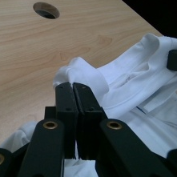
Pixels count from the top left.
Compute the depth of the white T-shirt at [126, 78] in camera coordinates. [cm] 19.4 cm.
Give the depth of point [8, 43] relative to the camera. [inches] 8.5 in.
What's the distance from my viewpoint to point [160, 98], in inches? 8.9 in.
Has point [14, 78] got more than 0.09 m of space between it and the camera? Yes.
